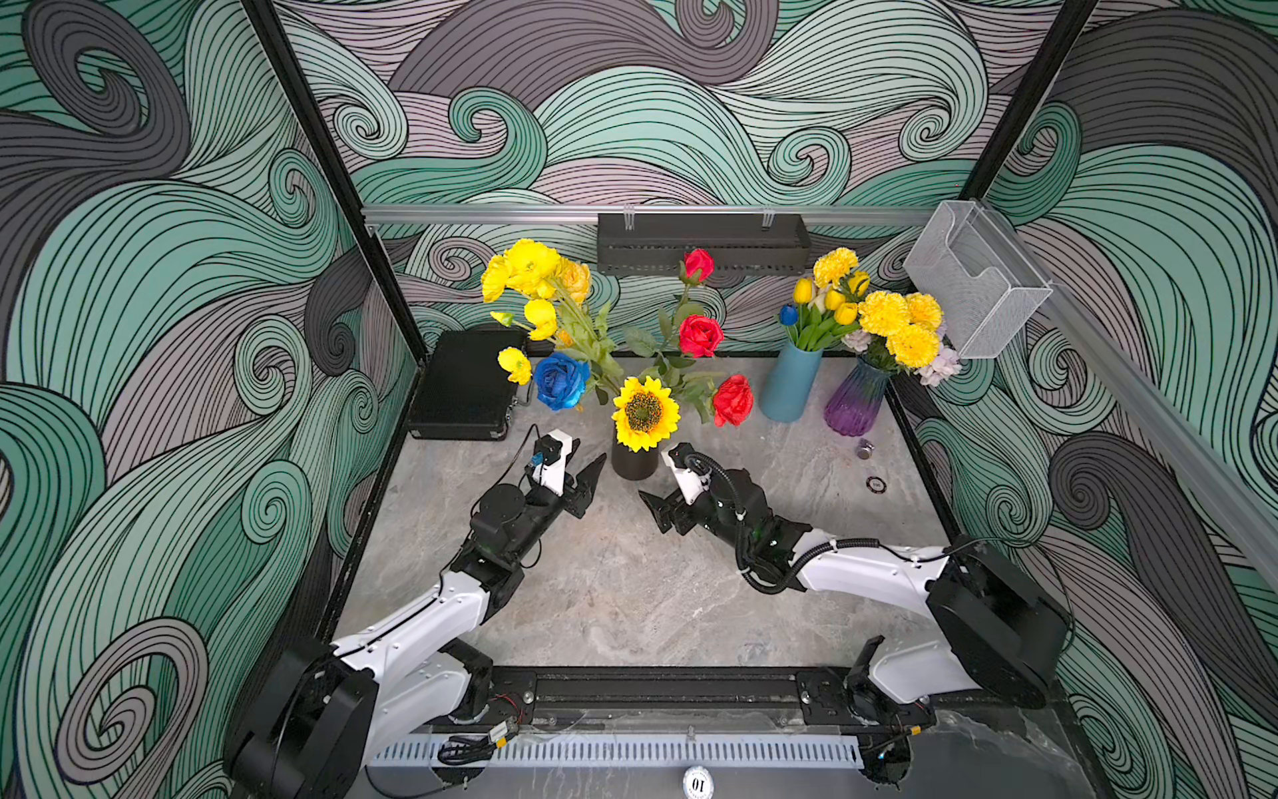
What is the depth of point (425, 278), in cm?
111.0
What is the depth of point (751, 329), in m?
1.232
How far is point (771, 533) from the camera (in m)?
0.667
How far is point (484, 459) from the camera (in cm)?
104.1
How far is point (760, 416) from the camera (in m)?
1.119
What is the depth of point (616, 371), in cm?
73.6
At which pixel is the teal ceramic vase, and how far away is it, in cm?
(787, 392), 102.4 cm
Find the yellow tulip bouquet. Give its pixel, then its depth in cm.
(811, 320), 89.3 cm
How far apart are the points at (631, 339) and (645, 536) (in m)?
0.421
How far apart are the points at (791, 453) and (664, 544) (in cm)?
35.1
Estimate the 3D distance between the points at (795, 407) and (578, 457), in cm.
49.2
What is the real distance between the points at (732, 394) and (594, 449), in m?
0.421
